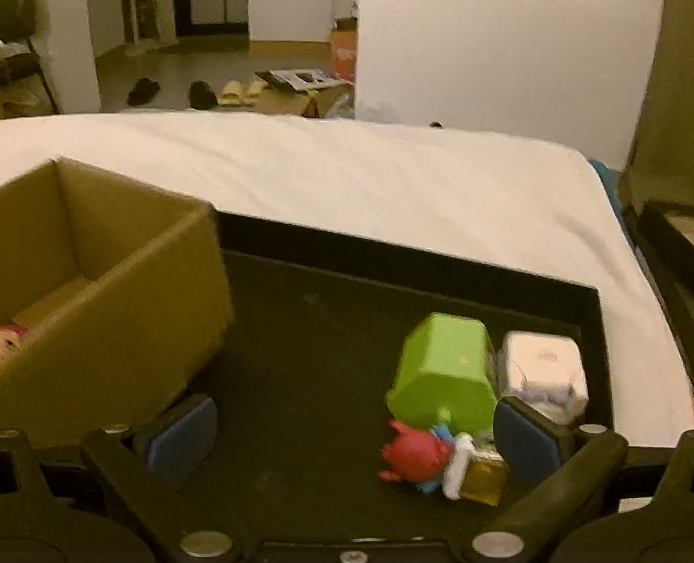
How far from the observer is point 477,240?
37.3 centimetres

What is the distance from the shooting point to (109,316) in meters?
0.175

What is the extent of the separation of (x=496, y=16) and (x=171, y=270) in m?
1.286

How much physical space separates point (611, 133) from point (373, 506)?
1.418 m

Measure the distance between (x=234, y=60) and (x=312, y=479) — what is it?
2.308 meters

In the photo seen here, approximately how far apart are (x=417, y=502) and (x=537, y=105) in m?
1.336

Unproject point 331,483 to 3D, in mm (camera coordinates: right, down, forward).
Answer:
(-7, 93, 216)

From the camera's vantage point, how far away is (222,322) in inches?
9.71

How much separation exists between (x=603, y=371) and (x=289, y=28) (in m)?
2.399

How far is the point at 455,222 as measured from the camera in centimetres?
39.2

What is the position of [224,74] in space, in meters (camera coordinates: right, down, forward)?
(-0.539, -0.907, 2.013)

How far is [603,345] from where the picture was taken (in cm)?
25.1

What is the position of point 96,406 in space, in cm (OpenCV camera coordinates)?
(-10.0, 5.0, 17.7)

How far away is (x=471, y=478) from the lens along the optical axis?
0.198m

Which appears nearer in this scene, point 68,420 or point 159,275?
point 68,420

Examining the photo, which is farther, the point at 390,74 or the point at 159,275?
the point at 390,74

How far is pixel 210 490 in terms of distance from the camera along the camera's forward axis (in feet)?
0.689

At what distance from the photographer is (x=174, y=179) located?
452 millimetres

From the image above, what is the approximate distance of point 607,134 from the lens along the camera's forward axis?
1280 millimetres

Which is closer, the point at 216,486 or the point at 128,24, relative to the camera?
the point at 216,486

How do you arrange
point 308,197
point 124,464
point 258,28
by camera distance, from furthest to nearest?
point 258,28
point 308,197
point 124,464

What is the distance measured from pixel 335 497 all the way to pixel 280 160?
1.135ft

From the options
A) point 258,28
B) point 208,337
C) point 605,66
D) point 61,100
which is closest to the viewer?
point 208,337
